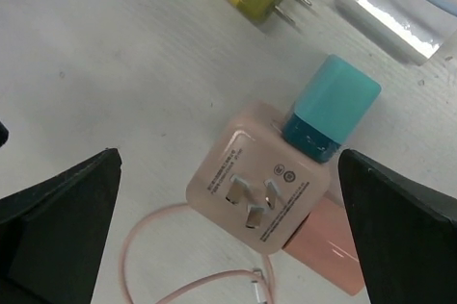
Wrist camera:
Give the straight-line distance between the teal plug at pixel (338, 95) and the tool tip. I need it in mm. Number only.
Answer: 58
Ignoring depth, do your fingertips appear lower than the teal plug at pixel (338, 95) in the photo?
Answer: yes
